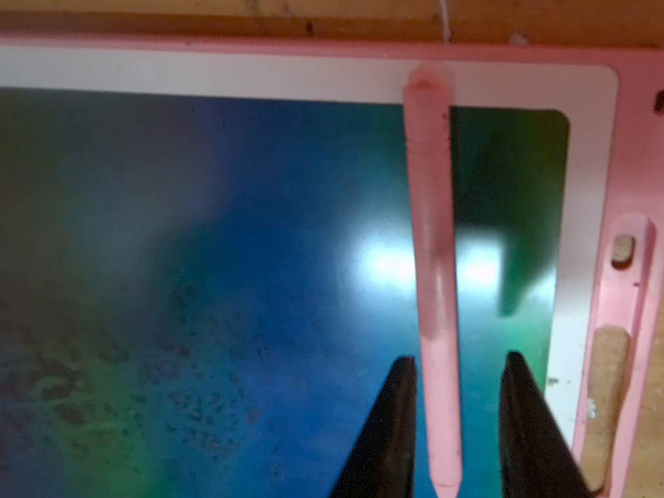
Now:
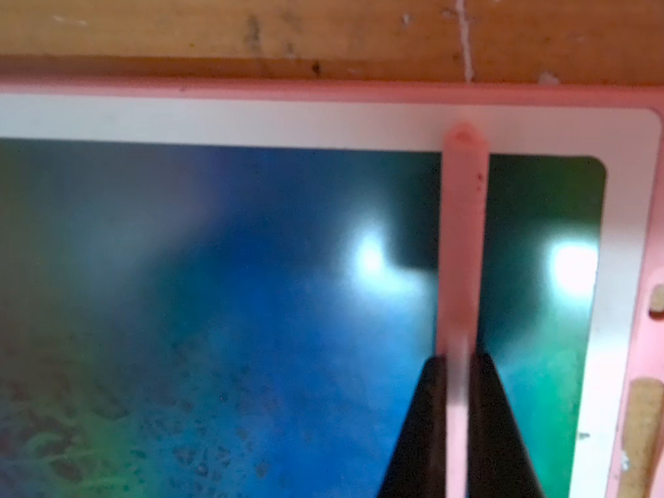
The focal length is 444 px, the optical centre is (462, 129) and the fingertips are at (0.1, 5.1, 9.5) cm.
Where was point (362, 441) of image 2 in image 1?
[346, 386]
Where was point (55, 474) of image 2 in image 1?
[59, 418]
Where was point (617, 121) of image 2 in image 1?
[577, 76]
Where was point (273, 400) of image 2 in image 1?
[264, 345]
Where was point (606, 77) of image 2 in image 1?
[569, 38]
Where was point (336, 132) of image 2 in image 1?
[324, 85]
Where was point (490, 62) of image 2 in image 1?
[465, 24]
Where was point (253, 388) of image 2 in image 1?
[246, 334]
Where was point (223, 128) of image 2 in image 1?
[222, 80]
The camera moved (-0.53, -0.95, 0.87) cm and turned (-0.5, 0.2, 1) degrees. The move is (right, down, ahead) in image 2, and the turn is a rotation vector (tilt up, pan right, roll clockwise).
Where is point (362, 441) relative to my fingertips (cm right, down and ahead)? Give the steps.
Match in image 1: (346, 386)
Lens distortion: small
Corrected for the turn = (346, 386) rotated by (0.5, -0.2, -1) degrees = (349, 383)
Shift in y = 383 − 441 = -58 px
Pixels from centre = 383 − 129 = 254 px
Depth = (focal length × move down − pixels from centre × move ahead) ÷ shift = (444 × (-0.95) − 254 × 0.87) ÷ (-58) = (-421.8 − 220.98) ÷ (-58) = -642.78 ÷ (-58) = 11.1 cm
Right of the camera ≈ -2.5 cm
Down from the camera ≈ 7.3 cm
Offset = (right, down, depth) − fingertips = (-2.5, 7.3, 11.1) − (0.1, 5.1, 9.5) = (-2.6, 2.2, 1.6) cm
Between the fingers? no
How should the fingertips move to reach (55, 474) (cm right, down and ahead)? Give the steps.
Match in image 1: (59, 418)
Lens distortion: small
Corrected for the turn = (59, 418) rotated by (0.5, -0.2, -1) degrees = (64, 420)
Shift in y = 420 − 474 = -54 px
Pixels from centre = 420 − 129 = 291 px
Depth = (focal length × move down − pixels from centre × move ahead) ÷ shift = (444 × (-0.95) − 291 × 0.87) ÷ (-54) = (-421.8 − 253.17) ÷ (-54) = -674.97 ÷ (-54) = 12.5 cm
Right of the camera ≈ -11.5 cm
Down from the camera ≈ 9.1 cm
Offset = (right, down, depth) − fingertips = (-11.5, 9.1, 12.5) − (0.1, 5.1, 9.5) = (-11.6, 4.0, 3.0) cm
Between the fingers? no
